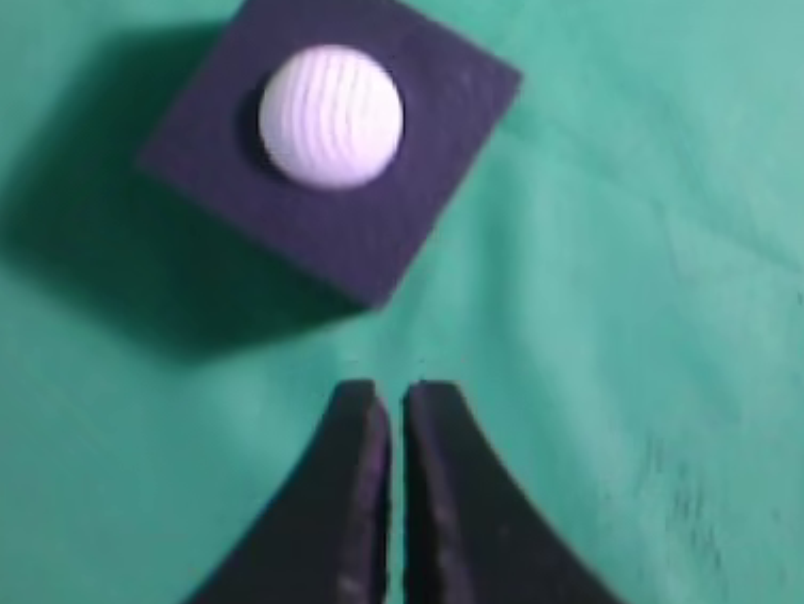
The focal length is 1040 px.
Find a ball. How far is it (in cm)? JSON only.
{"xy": [329, 118], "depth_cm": 28.6}
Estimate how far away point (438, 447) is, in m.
0.098
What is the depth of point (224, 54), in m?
0.303
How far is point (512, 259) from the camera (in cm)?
37.3
